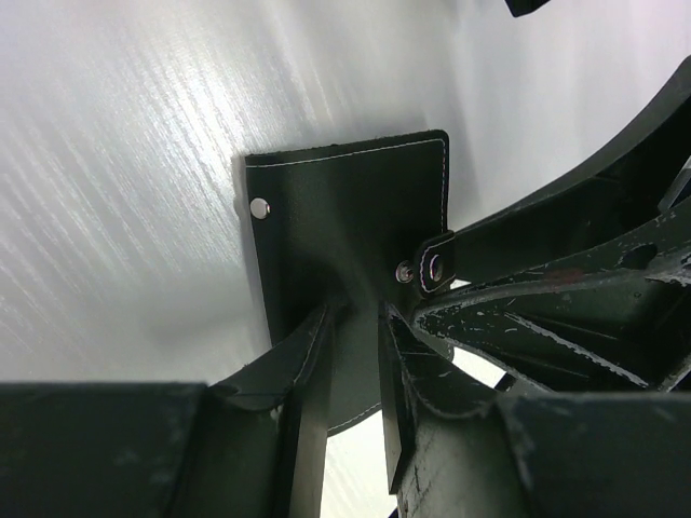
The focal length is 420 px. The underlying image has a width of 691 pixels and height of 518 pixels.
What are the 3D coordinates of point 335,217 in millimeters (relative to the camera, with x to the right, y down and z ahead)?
(-5, -14, 143)

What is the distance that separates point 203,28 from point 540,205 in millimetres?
132

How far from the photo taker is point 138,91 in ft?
0.366

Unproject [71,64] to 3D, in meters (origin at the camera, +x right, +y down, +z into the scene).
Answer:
(-0.068, -0.048, 0.102)

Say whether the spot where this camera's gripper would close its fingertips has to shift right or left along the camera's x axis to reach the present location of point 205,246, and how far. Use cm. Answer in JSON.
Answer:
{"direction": "left", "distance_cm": 4.6}

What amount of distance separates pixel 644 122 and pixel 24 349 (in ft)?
0.673

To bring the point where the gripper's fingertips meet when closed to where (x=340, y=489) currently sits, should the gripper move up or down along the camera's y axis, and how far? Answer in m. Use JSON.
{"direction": "down", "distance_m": 0.085}

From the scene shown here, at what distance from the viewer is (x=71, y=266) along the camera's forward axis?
0.109 meters

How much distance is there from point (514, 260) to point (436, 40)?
0.099 metres

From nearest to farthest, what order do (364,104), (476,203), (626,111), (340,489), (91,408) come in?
(91,408)
(364,104)
(340,489)
(476,203)
(626,111)

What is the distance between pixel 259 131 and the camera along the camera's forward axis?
0.443ft

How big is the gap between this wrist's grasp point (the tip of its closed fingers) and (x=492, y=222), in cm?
7.1

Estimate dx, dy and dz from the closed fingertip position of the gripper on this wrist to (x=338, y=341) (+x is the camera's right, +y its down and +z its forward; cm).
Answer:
(-0.6, 1.1, 0.7)

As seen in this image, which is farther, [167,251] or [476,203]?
[476,203]

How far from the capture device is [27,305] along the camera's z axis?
4.13 inches

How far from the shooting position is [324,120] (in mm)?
149

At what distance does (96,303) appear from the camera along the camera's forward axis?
11.5cm

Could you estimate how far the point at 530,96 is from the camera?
0.226 m

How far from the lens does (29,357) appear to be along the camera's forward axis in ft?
0.352

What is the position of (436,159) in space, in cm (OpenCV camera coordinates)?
(3.3, -3.9, 16.4)

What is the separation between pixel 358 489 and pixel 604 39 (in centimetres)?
30.2

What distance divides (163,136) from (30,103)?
30mm

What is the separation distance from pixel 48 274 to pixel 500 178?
7.90 inches

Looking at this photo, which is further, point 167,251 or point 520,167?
point 520,167

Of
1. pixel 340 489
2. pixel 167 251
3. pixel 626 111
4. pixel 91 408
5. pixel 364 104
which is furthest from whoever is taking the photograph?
pixel 626 111

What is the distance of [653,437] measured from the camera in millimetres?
31

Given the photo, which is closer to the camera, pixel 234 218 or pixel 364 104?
pixel 234 218
